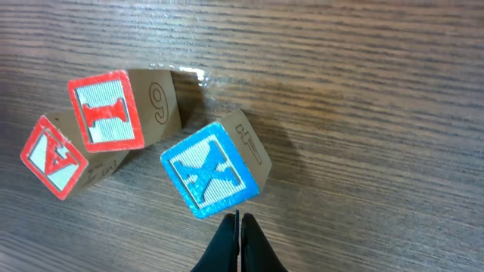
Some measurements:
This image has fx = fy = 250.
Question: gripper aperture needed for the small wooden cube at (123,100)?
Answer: 2.9 centimeters.

